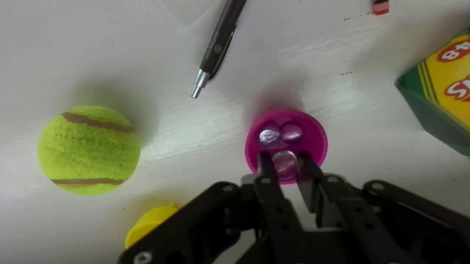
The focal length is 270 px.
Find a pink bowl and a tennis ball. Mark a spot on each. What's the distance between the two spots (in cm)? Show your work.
Pink bowl: at (312, 143), depth ≈ 20.2 cm
Tennis ball: at (89, 149), depth ≈ 16.4 cm
Gap across the image ≈ 14.7 cm
Depth gap = 20.2 - 16.4 = 3.8 cm
Distance = √(gap across the image² + depth gap²) = √(14.7² + 3.8²) = 15.2 cm
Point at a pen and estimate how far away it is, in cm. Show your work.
Position in the image: (222, 36)
Opposite edges: (208, 44), (226, 51)
Apparent size = √((226 - 208)² + (51 - 44)²) = 19 px
Real size ≈ 1.3 cm
Depth = focal length · real size / apparent size = 270 · 1.3 / 19 = 18.5 cm
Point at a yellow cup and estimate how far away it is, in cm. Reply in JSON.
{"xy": [154, 217], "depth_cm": 22.7}
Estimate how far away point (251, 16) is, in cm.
18.6
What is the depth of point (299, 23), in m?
0.188
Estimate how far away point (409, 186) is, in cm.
24.7
